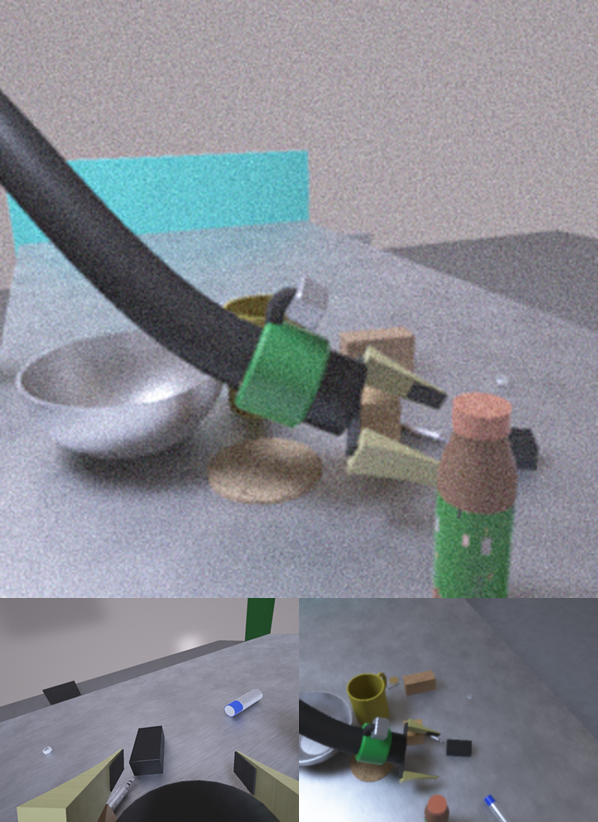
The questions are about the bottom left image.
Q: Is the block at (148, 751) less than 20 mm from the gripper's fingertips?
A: no
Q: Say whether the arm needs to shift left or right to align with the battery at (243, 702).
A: Easy: right.
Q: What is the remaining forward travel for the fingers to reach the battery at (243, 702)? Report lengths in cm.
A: I'd say 10.2 cm.
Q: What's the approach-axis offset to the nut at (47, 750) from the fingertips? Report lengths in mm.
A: Roughly 91 mm ahead of the tips.
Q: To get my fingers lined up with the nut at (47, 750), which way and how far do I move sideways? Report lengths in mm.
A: For the nut at (47, 750): 182 mm to the left.
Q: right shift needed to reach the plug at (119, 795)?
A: no
